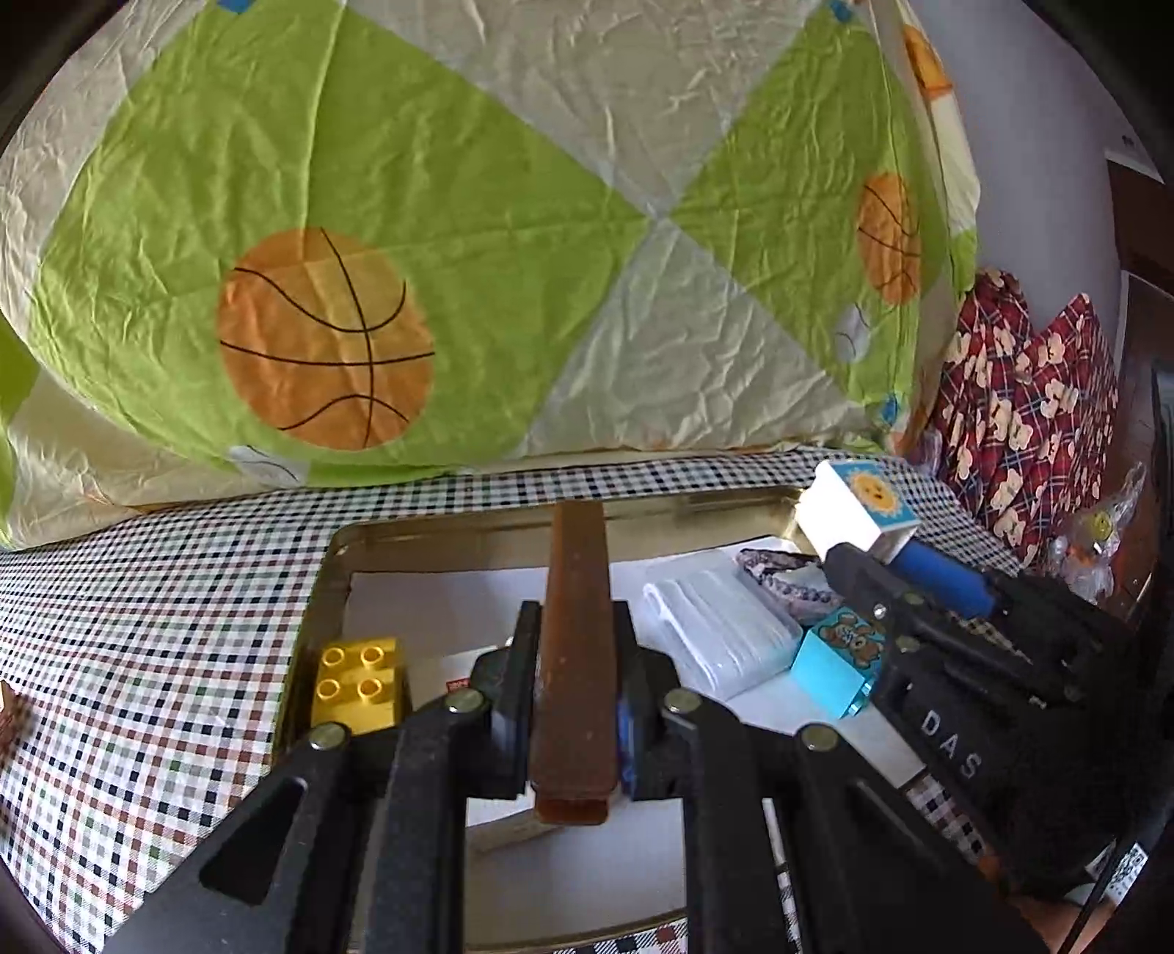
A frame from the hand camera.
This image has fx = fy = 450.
* **d(the brown comb located at x=574, y=624, the white packet located at x=716, y=632):** 13 cm
* **sensor-to-white packet distance:** 20 cm
* **est. distance the gold tin tray located at x=338, y=558 to the yellow brick located at x=360, y=679:** 9 cm
